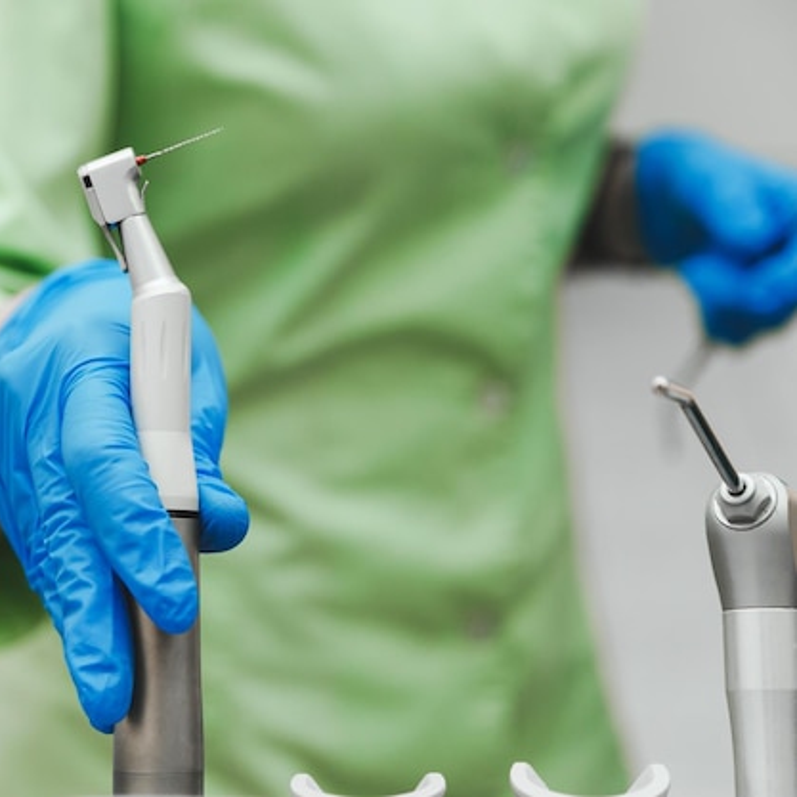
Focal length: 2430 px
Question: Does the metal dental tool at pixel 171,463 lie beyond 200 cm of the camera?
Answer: No.

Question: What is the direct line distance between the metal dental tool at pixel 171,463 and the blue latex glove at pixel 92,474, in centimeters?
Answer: 2.3 cm

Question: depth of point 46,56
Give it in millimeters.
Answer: That's 950 mm.

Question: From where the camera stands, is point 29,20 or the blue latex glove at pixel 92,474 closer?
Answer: The blue latex glove at pixel 92,474.

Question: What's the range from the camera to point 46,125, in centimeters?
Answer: Looks like 94.4 cm.

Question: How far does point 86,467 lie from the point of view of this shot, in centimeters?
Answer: About 67.6 cm.

